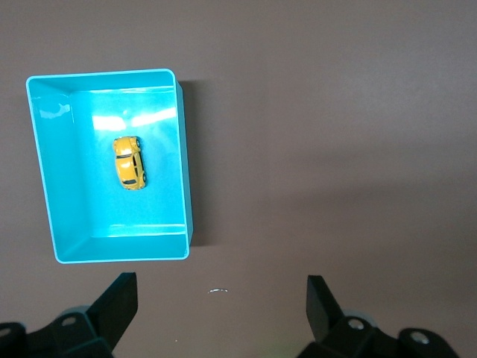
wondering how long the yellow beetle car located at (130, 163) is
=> I make the yellow beetle car located at (130, 163) about 10.3 centimeters.
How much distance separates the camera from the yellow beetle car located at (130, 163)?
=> About 54.6 centimeters.
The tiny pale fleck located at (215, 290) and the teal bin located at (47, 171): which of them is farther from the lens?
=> The tiny pale fleck sits farther back.
